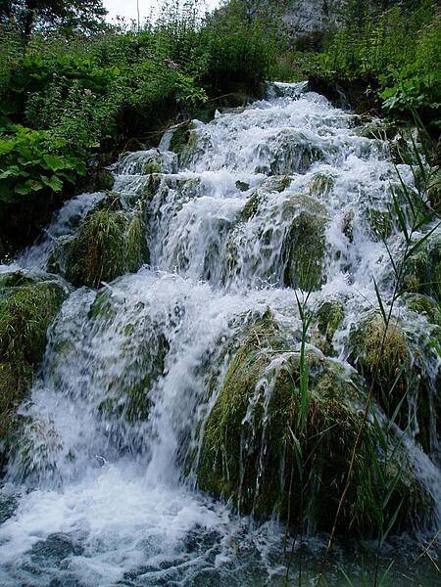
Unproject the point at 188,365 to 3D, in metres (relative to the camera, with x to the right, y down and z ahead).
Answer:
(-0.29, 0.65, 4.53)

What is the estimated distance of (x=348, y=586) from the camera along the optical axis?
2.95 metres

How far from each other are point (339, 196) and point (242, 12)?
10282mm

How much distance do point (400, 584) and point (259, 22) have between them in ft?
34.8

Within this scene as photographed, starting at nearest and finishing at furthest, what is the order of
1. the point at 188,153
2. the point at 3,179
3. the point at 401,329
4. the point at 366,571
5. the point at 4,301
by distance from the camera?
the point at 366,571 → the point at 401,329 → the point at 4,301 → the point at 3,179 → the point at 188,153

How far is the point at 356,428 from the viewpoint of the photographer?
3.45 m

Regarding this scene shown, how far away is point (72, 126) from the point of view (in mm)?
6711

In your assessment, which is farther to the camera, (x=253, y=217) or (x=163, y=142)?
(x=163, y=142)

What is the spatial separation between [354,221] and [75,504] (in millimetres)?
3918

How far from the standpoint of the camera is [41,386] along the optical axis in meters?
4.83

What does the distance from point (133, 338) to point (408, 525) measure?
9.08 ft

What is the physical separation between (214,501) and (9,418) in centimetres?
195

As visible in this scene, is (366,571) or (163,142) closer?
(366,571)

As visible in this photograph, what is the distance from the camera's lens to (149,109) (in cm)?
855

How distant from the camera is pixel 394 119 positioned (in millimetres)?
7801

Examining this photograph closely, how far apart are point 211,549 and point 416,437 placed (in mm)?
1742

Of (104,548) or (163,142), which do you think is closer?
(104,548)

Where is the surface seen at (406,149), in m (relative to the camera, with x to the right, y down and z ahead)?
(2.60, -2.02, 7.04)

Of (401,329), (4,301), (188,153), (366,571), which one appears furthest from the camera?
(188,153)

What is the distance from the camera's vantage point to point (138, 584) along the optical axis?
2979mm

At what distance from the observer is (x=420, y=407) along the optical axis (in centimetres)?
389

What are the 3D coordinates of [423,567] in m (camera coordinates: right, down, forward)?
(1.27, 1.71, 3.14)

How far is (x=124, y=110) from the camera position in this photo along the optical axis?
27.5 ft
